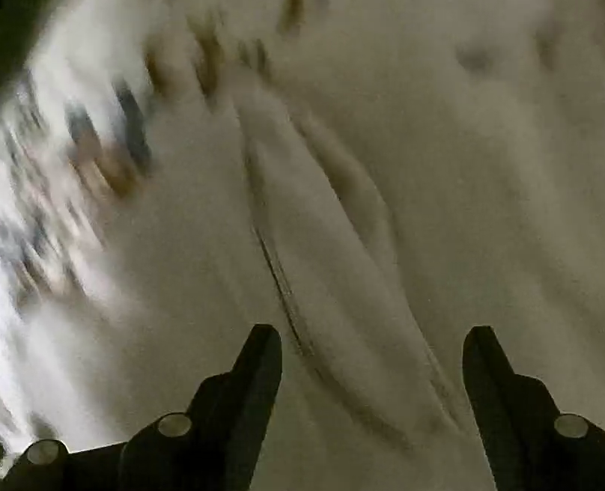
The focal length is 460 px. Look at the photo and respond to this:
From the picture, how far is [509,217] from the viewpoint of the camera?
151mm

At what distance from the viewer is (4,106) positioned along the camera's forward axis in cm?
40.2

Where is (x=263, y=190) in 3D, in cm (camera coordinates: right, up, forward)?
(-1.9, 2.6, 21.7)

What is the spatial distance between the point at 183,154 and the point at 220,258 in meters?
0.063

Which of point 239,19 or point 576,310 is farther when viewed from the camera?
point 239,19

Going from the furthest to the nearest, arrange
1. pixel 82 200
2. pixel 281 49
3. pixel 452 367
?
pixel 82 200, pixel 281 49, pixel 452 367

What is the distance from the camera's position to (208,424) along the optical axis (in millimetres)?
84

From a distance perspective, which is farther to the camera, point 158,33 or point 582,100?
point 158,33

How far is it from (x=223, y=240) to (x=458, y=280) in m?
0.123

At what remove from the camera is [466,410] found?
0.169 meters

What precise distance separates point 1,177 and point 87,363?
234 millimetres

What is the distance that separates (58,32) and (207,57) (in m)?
0.211

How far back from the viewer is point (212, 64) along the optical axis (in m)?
0.230

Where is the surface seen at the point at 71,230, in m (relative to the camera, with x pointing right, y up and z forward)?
(-0.182, 0.009, 0.327)

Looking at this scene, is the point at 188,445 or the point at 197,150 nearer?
the point at 188,445

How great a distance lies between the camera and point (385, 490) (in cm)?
19.4

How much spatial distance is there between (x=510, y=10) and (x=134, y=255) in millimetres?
251

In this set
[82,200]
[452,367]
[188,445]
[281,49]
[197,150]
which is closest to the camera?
[188,445]

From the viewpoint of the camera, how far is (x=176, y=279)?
26.0 centimetres

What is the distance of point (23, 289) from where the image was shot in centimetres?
40.3

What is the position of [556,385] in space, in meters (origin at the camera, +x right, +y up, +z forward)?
(0.092, -0.054, 0.144)

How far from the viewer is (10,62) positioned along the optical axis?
1.110 ft

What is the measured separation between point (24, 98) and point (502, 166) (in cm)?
42.9
